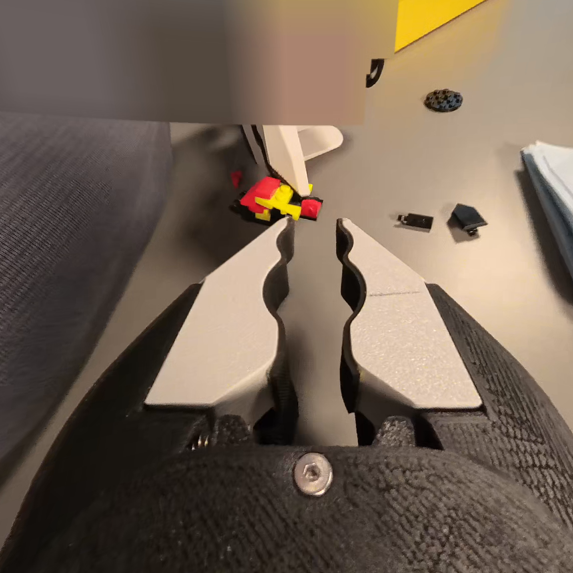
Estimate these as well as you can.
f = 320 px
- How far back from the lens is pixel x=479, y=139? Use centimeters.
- 23.1 centimeters
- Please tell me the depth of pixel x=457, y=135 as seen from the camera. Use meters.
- 0.237 meters
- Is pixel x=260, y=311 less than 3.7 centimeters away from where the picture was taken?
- no
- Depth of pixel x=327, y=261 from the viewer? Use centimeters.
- 20.2 centimeters
